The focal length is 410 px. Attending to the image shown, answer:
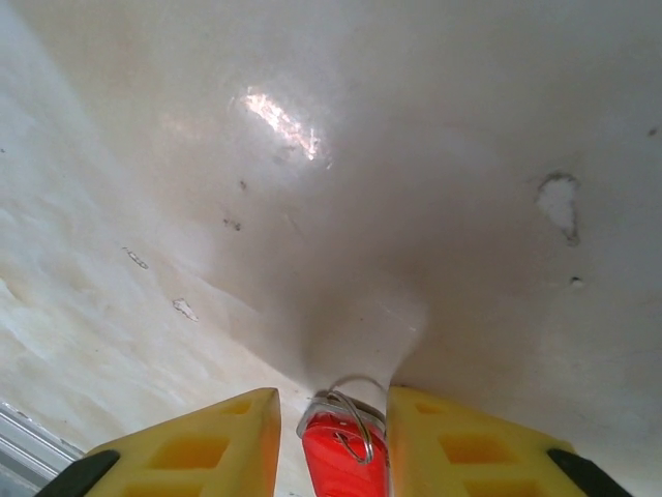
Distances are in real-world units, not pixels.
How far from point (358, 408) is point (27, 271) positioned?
9.4cm

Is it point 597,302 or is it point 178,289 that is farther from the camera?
point 178,289

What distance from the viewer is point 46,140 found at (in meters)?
0.081

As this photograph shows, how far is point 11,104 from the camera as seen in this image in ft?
0.257

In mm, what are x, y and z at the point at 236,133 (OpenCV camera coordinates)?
(-16, -20, 68)

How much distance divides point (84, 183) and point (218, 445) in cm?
5.9

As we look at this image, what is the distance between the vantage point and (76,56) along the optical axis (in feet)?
0.225

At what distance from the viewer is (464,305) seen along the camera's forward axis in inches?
2.89

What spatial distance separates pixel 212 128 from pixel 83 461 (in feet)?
0.185

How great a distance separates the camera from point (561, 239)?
0.203 feet

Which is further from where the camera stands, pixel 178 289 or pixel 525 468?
pixel 178 289

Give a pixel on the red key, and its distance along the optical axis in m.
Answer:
(341, 461), 0.104 m

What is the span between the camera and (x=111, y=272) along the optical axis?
0.098m

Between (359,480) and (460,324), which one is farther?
(359,480)

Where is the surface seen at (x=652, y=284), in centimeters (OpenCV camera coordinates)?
(4.9, 0.5, 6.1)

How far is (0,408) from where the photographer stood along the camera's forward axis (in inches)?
6.59

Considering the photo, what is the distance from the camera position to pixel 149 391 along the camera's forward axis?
0.124 m

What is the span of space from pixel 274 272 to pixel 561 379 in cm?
5.9
